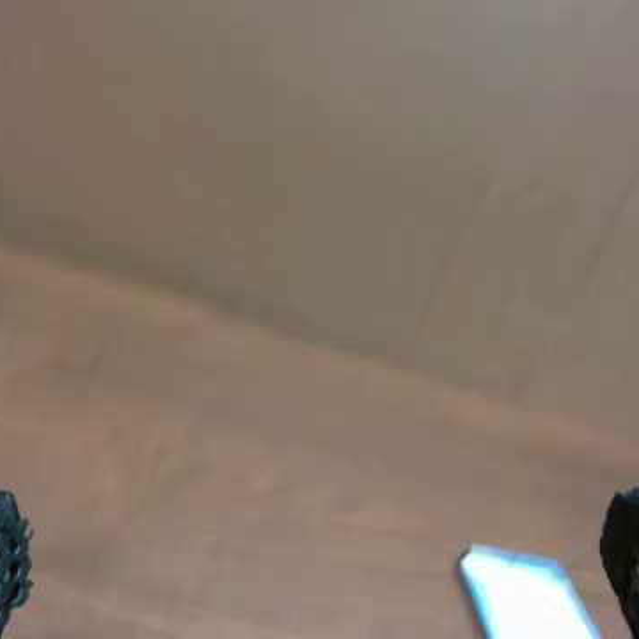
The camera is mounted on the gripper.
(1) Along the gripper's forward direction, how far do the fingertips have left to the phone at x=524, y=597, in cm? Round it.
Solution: Approximately 18 cm.
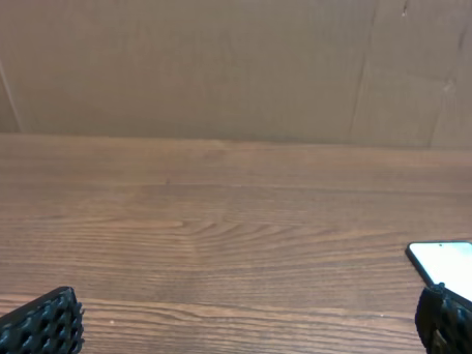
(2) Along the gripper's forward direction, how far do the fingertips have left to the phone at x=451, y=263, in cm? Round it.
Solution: Approximately 20 cm.
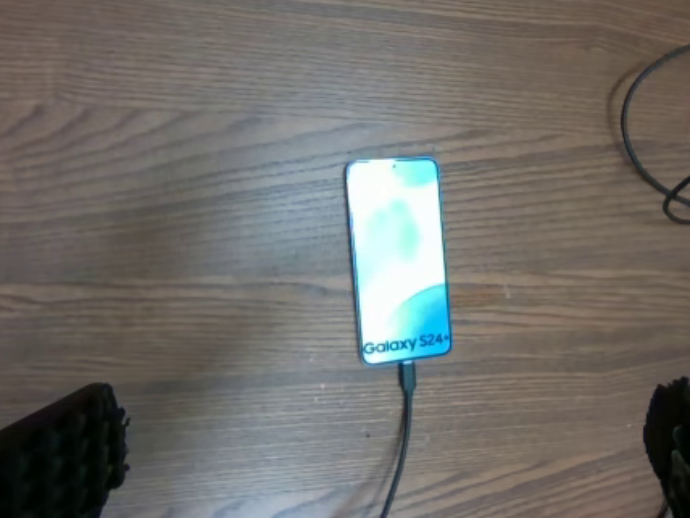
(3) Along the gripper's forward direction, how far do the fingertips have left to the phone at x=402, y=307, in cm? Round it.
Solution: Approximately 27 cm.
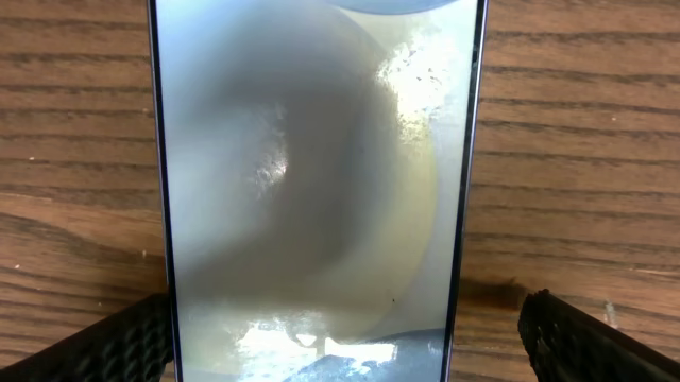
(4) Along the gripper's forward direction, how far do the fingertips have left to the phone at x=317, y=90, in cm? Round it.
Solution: Approximately 2 cm.
